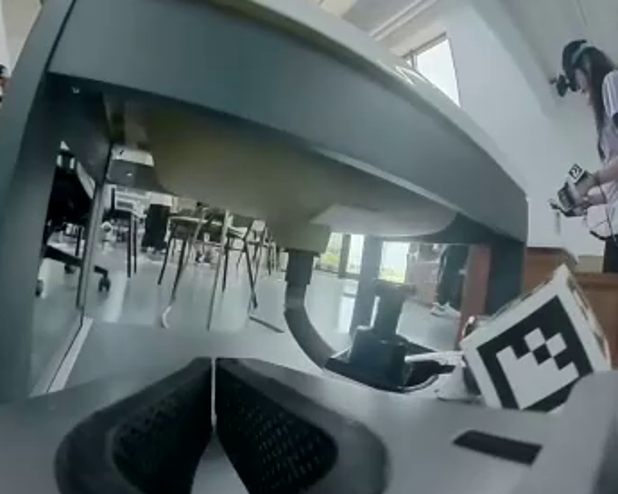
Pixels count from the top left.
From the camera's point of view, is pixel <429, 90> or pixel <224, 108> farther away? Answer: pixel <429, 90>
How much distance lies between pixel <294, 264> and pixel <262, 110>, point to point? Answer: ~26.7 centimeters
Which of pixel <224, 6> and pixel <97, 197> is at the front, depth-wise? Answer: pixel <224, 6>
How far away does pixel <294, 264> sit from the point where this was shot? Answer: ~39.9 centimeters
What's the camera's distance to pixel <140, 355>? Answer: ~33.0 centimeters
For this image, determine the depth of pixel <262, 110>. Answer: ~15.7 centimeters
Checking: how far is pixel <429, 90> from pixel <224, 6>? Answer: ~20.9 centimeters
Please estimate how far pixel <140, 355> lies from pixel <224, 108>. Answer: ~36.5 centimeters
